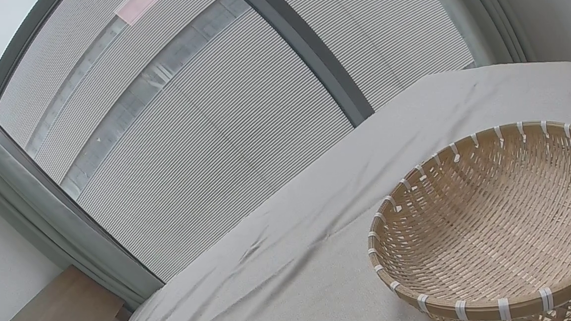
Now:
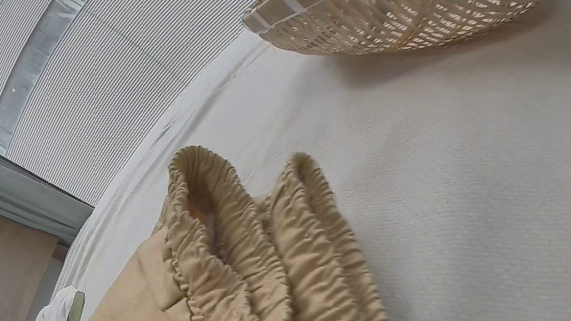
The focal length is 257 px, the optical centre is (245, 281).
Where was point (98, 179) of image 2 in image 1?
[169, 254]
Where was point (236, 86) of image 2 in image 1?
[334, 253]
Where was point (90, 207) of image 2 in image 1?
[159, 282]
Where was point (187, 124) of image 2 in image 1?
[284, 271]
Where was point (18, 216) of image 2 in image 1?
[92, 273]
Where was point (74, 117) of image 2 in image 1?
[162, 200]
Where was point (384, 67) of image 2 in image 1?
out of view
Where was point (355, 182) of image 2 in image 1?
out of view
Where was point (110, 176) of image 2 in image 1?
[183, 258]
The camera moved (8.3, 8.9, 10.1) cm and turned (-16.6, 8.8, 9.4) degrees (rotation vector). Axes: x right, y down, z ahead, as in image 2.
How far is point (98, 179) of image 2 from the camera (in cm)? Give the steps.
Same point in image 1: (169, 254)
Lens distortion: too large to triangulate
Estimated depth ≈ 112.2 cm
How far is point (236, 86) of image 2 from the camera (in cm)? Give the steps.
Same point in image 1: (334, 253)
Lens distortion: too large to triangulate
Estimated depth ≈ 31.8 cm
